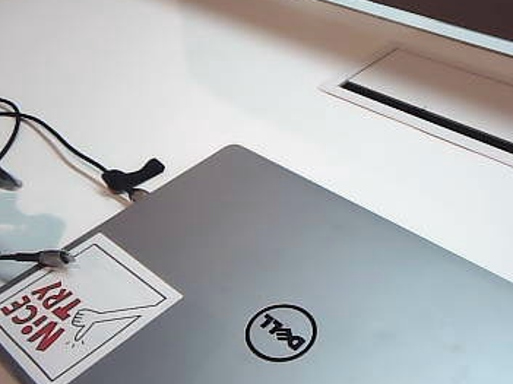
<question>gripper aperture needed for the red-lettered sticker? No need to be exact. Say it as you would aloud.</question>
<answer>Eighty-nine millimetres.</answer>
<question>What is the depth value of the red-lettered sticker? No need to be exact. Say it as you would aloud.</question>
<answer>Three hundred ninety-three millimetres.</answer>
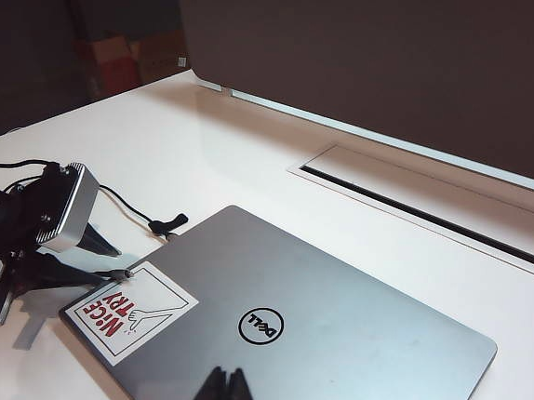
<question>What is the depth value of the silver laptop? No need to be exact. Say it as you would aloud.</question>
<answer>Three hundred thirty-eight millimetres.</answer>
